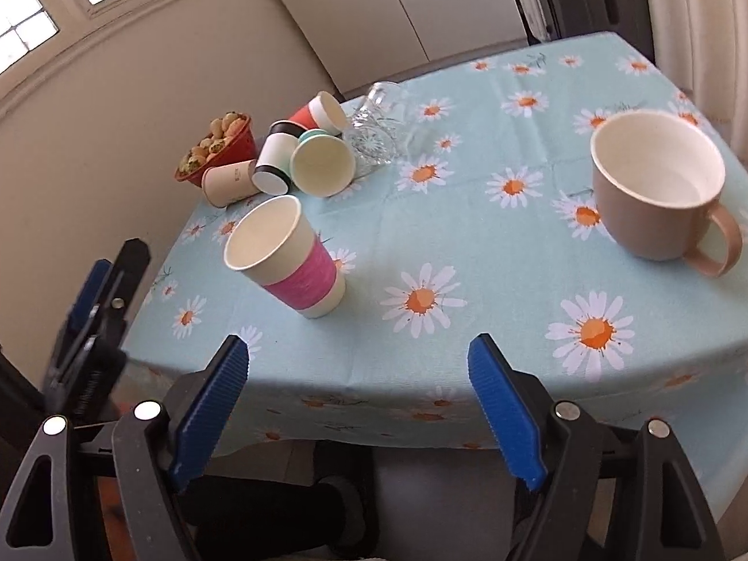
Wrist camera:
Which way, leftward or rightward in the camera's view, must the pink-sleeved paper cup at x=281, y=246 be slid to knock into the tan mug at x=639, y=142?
rightward

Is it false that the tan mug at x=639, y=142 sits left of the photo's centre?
yes

